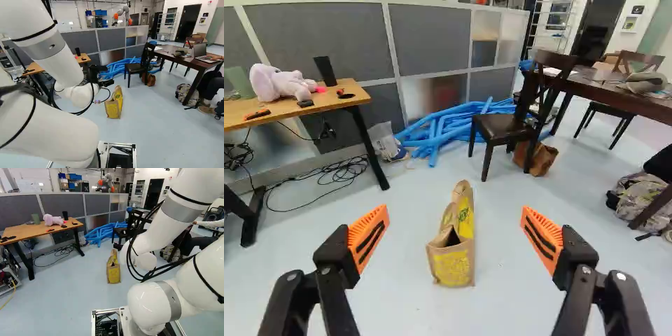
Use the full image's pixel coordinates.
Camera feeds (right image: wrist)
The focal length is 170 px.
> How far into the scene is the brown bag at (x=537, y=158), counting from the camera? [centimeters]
145.0cm from the camera.
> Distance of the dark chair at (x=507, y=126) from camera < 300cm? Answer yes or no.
yes
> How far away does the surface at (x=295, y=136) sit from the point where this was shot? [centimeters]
Looks like 137.1cm.
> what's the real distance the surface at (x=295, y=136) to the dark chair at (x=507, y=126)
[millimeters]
Approximately 1744mm.
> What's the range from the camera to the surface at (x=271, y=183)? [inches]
It's roughly 55.7in from the lens.
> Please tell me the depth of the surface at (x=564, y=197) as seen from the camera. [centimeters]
I'd estimate 134.2cm.
